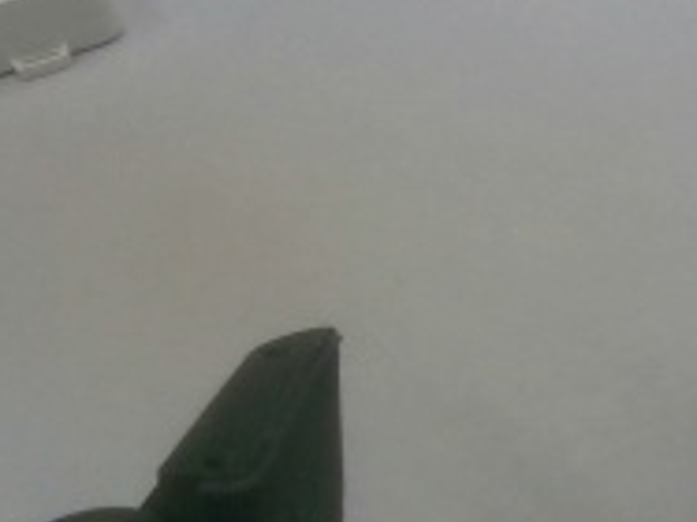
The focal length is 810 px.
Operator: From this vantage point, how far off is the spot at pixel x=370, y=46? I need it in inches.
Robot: About 12.7 inches from the camera.
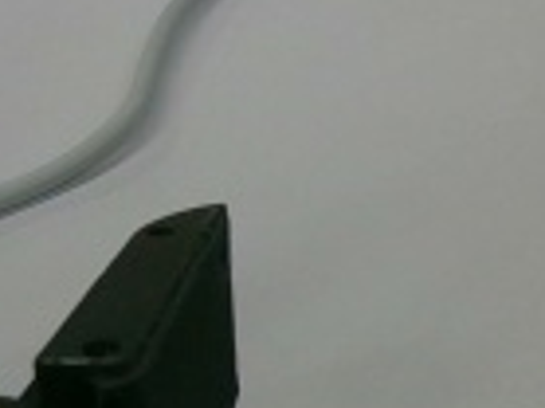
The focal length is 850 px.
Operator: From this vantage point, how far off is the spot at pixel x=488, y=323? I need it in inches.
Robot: About 8.7 inches from the camera.
